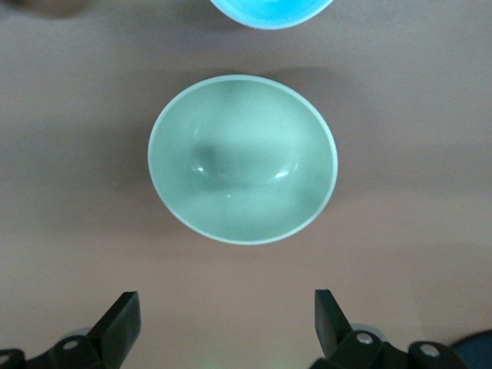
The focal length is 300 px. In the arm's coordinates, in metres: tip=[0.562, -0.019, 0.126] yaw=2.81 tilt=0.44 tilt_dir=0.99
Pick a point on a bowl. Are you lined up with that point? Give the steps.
Bowl: at (242, 157)
Spot straight below the gripper: (249, 184)
Offset right in the image ~ -0.006 m
Offset up in the image ~ 0.023 m
Image right, in the arm's axes = (cos(yaw), sin(yaw)) = (cos(2.81), sin(2.81)) = (-0.946, 0.326)
Image up, in the arm's axes = (-sin(yaw), cos(yaw)) = (-0.326, -0.946)
Move = offset right * image right + offset up * image up = -0.006 * (-0.946, 0.326) + 0.023 * (-0.326, -0.946) = (-0.002, -0.024) m
New position = tip + move = (0.562, -0.019) + (-0.002, -0.024) = (0.560, -0.043) m
Distance to move = sqrt((-0.002)**2 + (-0.024)**2) = 0.024 m
Lined up (within 0.02 m)? 0.024 >= 0.02, so no
